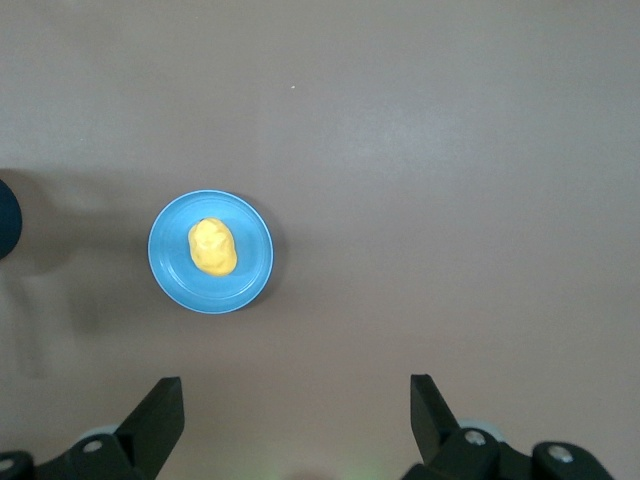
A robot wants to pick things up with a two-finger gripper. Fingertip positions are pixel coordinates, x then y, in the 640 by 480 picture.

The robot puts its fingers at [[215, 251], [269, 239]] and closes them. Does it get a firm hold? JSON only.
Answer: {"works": false, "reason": "finger_hits_object"}

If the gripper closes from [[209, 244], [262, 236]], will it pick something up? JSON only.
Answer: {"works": false, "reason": "finger_hits_object"}

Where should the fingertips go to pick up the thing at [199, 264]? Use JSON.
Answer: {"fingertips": [[188, 249], [241, 242]]}

